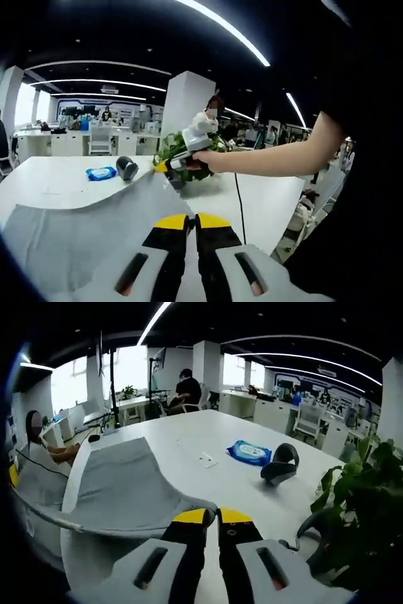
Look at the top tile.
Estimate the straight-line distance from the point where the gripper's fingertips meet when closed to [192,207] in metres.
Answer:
0.433

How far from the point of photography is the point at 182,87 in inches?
128.38

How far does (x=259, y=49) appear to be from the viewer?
5.168 ft

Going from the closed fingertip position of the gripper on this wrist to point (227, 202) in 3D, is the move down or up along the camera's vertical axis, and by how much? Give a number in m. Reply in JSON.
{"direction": "down", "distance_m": 0.182}

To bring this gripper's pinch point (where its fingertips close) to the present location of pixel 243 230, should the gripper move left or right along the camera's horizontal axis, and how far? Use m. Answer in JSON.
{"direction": "right", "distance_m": 0.168}

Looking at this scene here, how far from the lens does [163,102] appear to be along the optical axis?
18.947 ft

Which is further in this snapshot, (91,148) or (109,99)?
(109,99)

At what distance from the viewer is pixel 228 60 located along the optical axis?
2591 mm

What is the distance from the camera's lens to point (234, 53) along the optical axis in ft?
7.387

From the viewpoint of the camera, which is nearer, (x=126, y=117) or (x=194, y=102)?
(x=194, y=102)

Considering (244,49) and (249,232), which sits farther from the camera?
(244,49)

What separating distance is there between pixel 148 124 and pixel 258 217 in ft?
12.017

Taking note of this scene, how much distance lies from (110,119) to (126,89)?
1622mm

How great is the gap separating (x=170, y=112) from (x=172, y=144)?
3225 mm

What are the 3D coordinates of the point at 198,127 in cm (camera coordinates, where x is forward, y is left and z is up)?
(35.9, -0.4, 7.0)

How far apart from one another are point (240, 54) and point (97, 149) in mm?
3606

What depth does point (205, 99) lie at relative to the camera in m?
3.650

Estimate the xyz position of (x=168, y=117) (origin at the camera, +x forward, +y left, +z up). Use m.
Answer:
(3.744, 0.841, 1.027)

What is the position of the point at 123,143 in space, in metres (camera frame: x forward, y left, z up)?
(2.469, 1.539, 0.196)

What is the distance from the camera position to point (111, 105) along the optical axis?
5012mm

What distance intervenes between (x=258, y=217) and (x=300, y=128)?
224.30 inches

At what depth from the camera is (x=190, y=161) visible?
390mm

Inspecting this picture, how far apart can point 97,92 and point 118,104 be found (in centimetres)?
137.9

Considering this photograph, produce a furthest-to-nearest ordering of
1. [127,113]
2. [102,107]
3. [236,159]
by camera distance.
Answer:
[127,113] → [102,107] → [236,159]

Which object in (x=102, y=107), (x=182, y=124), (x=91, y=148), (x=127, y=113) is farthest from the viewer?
(x=127, y=113)

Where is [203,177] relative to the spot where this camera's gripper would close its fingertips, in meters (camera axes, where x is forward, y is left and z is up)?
(0.544, -0.032, -0.070)

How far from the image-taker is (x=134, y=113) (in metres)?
5.724
